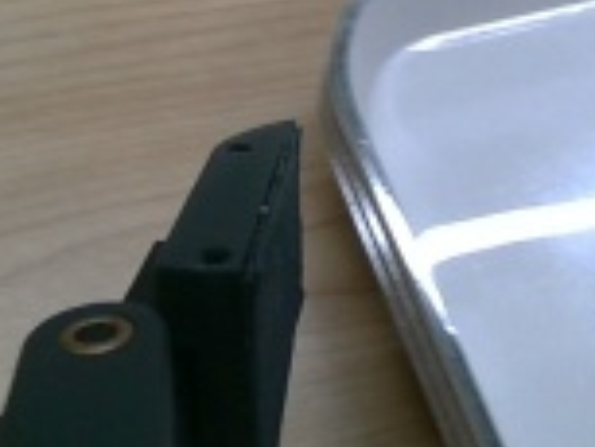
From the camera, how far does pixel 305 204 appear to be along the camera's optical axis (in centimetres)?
15.9

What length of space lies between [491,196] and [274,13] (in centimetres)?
6.0

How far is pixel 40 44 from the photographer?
167 mm

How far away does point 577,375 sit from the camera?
5.89 inches

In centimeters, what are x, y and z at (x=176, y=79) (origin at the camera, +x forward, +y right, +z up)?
(16.7, -2.3, 2.8)

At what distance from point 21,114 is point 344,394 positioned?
78 mm

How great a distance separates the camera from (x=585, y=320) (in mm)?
153

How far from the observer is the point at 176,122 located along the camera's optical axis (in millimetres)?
163

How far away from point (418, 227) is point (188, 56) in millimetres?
57

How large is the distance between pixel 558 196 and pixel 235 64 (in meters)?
0.070

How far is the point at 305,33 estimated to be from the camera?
6.91 inches

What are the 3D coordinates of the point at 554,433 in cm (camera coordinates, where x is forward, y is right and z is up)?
(14.7, 4.5, -3.6)

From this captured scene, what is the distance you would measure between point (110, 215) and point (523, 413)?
3.16 inches

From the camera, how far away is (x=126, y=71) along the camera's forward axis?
16.6cm

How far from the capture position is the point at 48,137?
0.159 metres

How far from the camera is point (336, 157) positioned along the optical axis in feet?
0.453

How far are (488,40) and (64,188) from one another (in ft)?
0.289

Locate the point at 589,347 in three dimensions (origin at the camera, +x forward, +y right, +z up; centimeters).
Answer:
(15.1, 5.3, -2.3)
